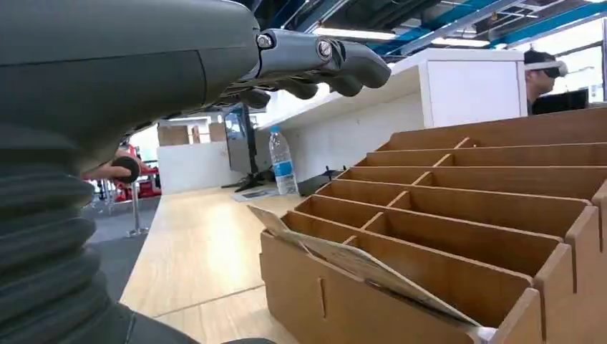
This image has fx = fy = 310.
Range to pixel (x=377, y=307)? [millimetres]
133 mm
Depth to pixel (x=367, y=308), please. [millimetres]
139 mm
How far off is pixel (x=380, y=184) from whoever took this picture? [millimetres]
222 mm
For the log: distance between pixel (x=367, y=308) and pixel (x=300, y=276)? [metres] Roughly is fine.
0.06 m
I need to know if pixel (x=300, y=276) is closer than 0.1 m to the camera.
nope
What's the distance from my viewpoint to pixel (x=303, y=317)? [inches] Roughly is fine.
8 in
